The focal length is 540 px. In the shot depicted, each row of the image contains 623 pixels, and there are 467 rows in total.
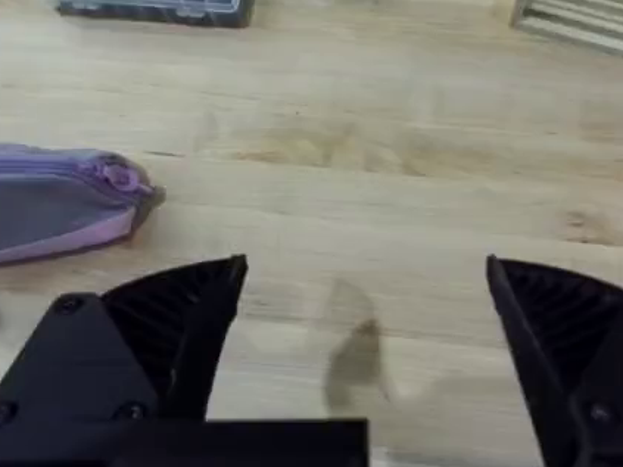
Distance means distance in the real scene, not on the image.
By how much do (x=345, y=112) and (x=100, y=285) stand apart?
255mm

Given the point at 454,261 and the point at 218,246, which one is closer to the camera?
the point at 454,261

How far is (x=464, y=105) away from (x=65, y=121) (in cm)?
36.7

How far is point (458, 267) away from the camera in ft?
1.400

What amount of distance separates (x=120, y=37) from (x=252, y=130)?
173 millimetres

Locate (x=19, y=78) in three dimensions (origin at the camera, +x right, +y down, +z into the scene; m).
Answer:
(-0.278, -0.149, 0.541)

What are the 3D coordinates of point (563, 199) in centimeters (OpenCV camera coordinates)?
(20.9, -2.8, 42.9)

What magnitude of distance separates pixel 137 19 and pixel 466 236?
1.248 feet

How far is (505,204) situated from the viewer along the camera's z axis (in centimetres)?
43.5

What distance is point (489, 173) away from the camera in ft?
1.460

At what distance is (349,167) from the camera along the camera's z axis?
1.527 ft

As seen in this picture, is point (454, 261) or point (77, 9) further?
point (77, 9)

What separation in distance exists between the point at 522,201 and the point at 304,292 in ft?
0.641

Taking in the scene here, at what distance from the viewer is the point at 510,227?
429mm

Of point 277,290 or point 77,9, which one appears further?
point 77,9

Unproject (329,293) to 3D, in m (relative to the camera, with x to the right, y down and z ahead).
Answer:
(0.015, 0.049, 0.437)

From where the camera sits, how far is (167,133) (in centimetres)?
50.1

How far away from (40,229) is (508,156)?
38.7 cm

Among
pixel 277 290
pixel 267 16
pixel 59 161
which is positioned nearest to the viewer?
pixel 59 161

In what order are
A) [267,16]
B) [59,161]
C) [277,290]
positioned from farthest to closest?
1. [267,16]
2. [277,290]
3. [59,161]

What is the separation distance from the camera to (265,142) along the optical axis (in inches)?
19.06

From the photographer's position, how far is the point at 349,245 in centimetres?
44.5

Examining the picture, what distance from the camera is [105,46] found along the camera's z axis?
21.21 inches
